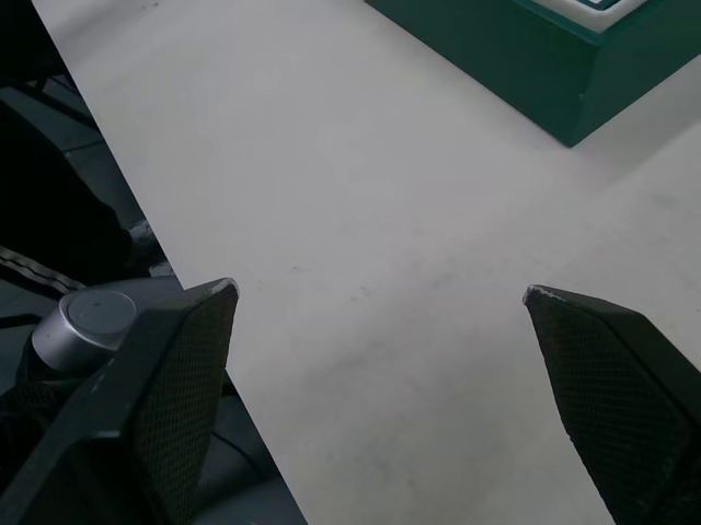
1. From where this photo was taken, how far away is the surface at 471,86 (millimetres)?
221 mm.
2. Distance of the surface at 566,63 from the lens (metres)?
0.161 m.
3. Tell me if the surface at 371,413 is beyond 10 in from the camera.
No.
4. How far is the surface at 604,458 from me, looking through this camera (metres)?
0.074 m.
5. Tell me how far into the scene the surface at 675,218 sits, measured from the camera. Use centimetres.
16.3 cm.
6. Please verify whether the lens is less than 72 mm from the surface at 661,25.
No.
